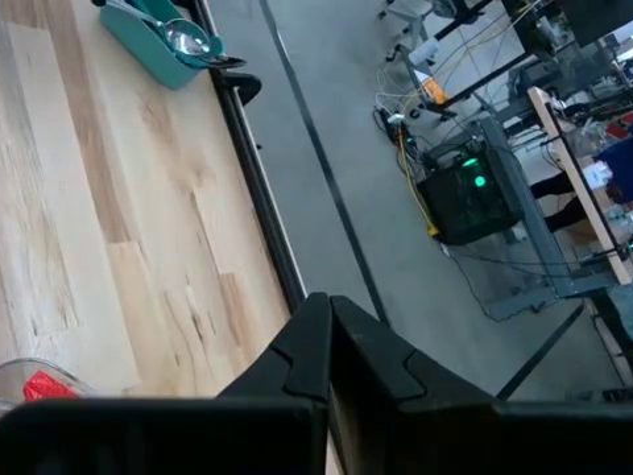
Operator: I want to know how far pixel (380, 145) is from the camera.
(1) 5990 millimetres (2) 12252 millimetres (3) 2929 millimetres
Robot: (3)
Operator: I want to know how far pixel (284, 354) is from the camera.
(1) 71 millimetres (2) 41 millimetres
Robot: (1)
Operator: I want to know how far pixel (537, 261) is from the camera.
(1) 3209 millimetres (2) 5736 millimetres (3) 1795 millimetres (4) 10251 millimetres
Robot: (1)
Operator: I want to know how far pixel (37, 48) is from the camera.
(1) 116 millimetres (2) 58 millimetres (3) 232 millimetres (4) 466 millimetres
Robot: (4)
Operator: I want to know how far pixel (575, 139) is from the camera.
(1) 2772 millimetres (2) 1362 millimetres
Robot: (1)
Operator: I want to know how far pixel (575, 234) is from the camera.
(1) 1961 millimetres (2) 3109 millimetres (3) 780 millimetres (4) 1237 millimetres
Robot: (2)
